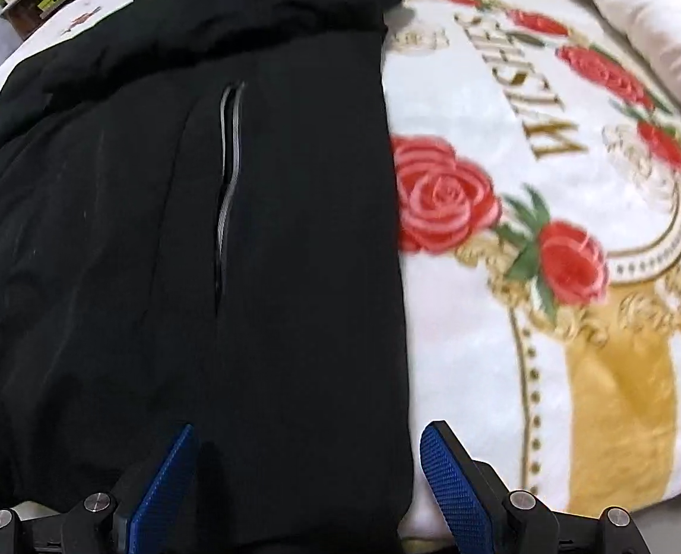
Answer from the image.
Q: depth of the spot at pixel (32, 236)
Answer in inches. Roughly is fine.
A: The depth is 7 in.
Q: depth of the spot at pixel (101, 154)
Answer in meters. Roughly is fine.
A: The depth is 0.21 m.
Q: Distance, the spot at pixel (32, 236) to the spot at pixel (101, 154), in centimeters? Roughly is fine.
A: roughly 8 cm
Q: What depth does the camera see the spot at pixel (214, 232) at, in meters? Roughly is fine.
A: About 0.17 m.
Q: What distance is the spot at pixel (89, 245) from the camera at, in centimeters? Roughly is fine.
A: About 17 cm.
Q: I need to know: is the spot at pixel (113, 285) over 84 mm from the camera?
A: Yes
